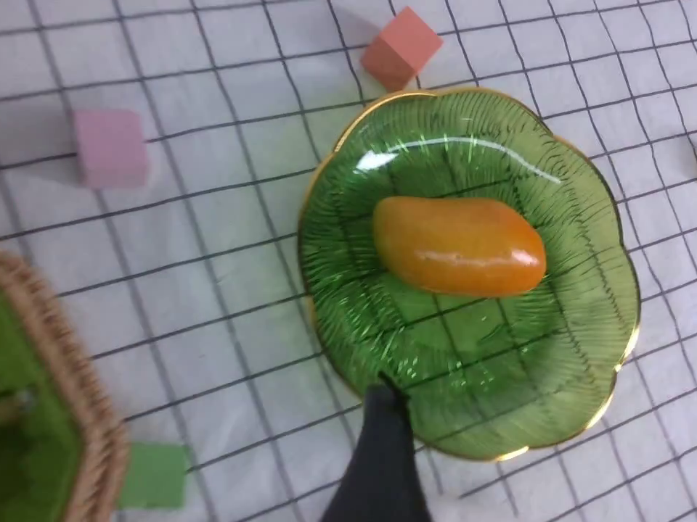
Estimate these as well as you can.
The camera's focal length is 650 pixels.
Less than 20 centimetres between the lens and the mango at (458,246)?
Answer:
Nope
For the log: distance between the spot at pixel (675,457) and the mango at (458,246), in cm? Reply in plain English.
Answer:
Taking depth into account, the spot at pixel (675,457) and the mango at (458,246) are 26.3 centimetres apart.
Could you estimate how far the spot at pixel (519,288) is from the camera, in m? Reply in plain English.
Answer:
Seen from the camera, the spot at pixel (519,288) lies at a depth of 0.414 metres.
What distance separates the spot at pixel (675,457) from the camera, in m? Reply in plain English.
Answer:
Along the camera's viewing axis, the spot at pixel (675,457) is 0.506 metres out.
